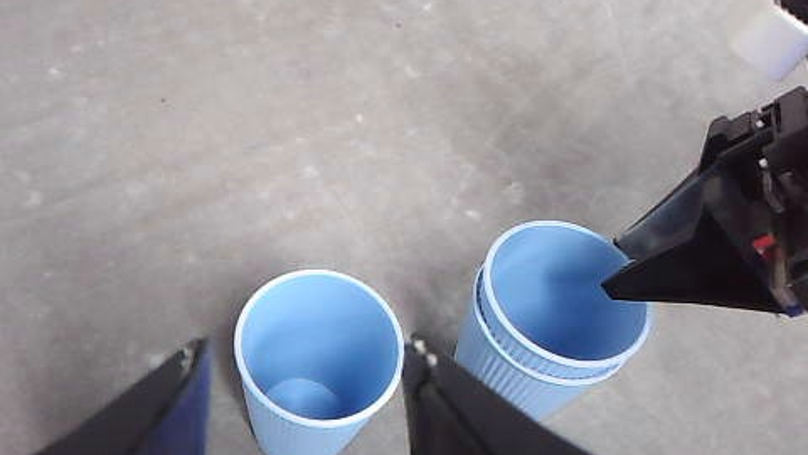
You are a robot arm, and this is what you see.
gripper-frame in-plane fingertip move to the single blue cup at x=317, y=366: right 0.2 inches; down 7.1 inches
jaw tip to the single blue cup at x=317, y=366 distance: 13.5 inches
